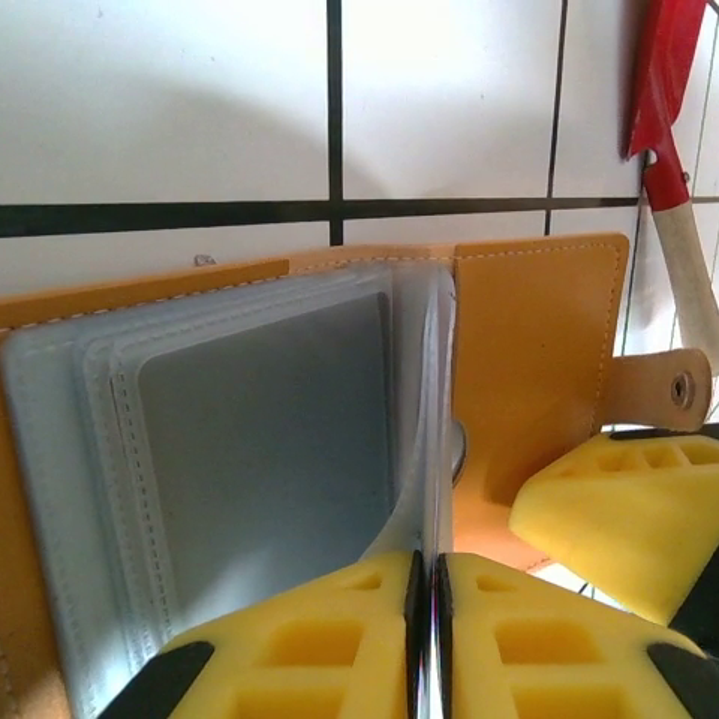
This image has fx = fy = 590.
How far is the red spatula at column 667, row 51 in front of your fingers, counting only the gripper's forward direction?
The red spatula at column 667, row 51: 198 millimetres.
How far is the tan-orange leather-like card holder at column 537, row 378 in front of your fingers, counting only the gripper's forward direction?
The tan-orange leather-like card holder at column 537, row 378: 66 millimetres.
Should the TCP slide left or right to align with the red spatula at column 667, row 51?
Right, as far as I can tell.
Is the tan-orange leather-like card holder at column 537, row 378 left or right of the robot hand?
Right, I think.
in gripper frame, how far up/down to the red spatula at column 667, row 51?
The gripper should go 79 millimetres up.
